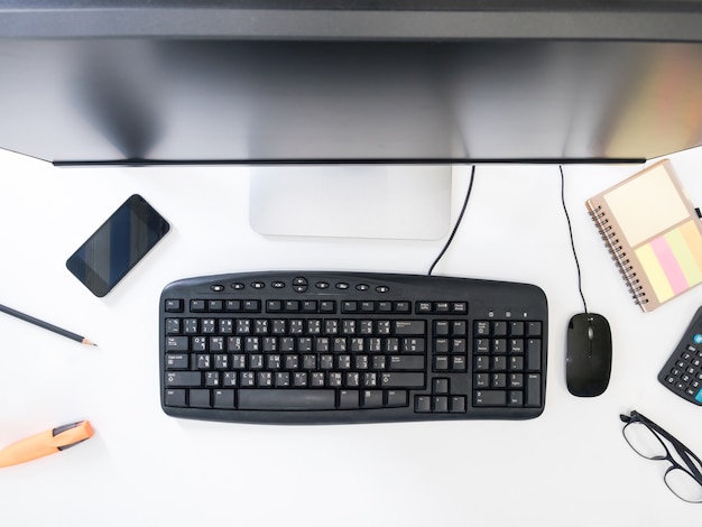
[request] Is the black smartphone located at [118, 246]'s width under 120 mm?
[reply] Yes.
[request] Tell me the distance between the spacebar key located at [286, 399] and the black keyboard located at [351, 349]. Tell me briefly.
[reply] That's roughly 93 mm.
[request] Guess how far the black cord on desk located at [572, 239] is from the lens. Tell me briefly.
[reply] Roughly 1101 mm.
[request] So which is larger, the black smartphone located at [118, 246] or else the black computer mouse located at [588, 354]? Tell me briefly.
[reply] The black smartphone comes out bigger.
